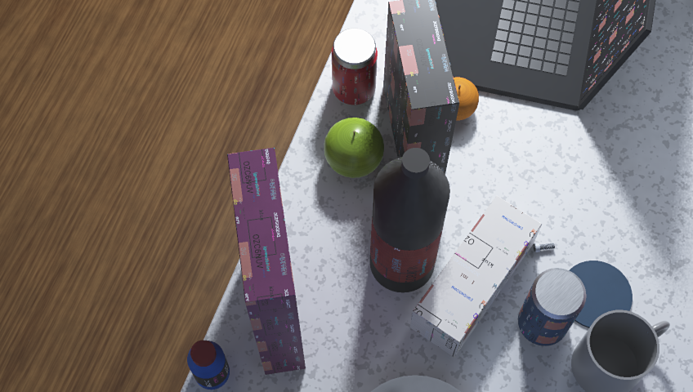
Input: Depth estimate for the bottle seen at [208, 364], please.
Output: around 127 centimetres
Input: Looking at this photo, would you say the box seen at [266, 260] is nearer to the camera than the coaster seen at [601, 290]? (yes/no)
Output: yes
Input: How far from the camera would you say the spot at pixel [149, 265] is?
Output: around 219 centimetres
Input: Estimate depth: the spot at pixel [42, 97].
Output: around 235 centimetres
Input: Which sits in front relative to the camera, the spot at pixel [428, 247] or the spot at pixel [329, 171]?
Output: the spot at pixel [428, 247]
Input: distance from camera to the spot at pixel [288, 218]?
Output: around 144 centimetres
